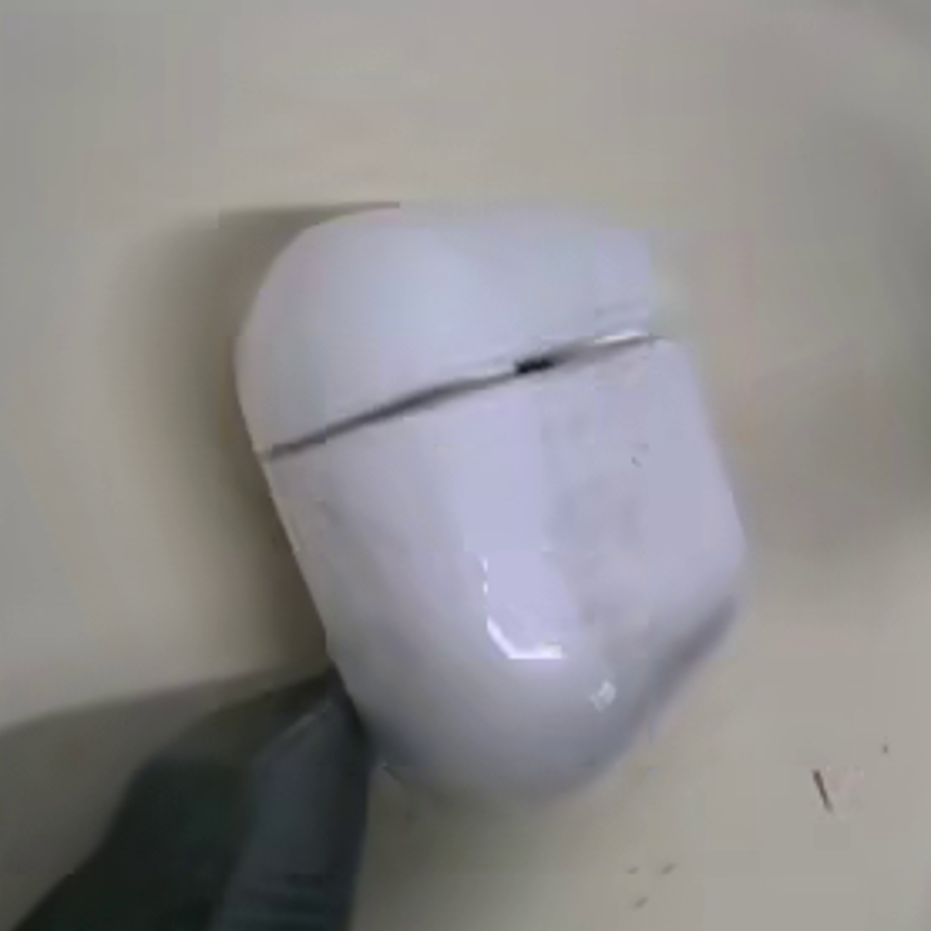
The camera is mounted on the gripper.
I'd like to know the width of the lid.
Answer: Roughly 0.012 m.
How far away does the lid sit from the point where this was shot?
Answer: Roughly 0.084 m.
